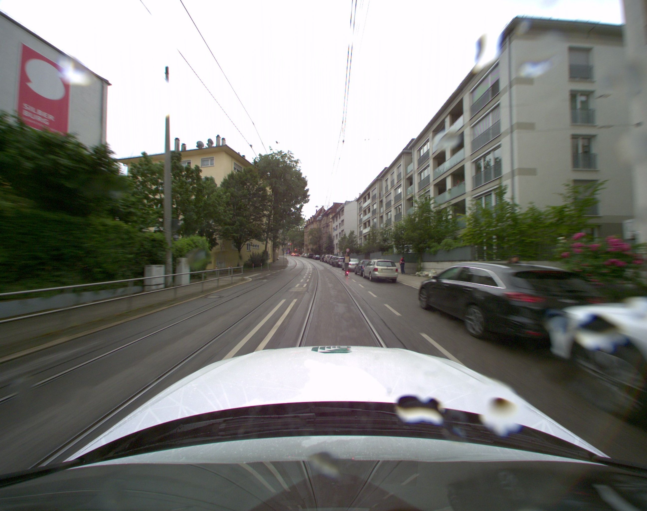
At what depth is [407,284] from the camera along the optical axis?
14372mm

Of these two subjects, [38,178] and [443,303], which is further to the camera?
[38,178]

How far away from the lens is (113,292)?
29.4 feet

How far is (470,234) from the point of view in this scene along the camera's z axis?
14323 millimetres

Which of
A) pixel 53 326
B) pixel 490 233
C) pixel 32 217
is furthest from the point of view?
pixel 490 233

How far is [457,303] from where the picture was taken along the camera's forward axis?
5484mm

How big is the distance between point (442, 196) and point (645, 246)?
55.4 feet

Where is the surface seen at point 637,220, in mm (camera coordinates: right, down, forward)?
(10719, -1138, 8383)

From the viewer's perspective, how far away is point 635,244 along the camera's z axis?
7637 mm

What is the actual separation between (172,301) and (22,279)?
11.6 feet

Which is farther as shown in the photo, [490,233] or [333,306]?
[490,233]

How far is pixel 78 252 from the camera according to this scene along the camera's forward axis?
761 cm

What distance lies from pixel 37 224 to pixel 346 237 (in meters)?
53.2

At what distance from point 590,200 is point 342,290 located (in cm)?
1345

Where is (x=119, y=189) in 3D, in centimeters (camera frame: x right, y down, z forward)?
(-722, -221, 838)

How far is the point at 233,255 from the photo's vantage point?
35531mm

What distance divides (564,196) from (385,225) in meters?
27.4

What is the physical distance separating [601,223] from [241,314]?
2106 cm

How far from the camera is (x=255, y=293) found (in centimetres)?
1047

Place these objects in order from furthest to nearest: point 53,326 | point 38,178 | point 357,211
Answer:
point 357,211 > point 38,178 > point 53,326

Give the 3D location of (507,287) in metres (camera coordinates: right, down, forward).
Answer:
(3.08, 0.57, 4.15)

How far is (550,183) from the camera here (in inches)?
579

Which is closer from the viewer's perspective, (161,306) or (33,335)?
(33,335)
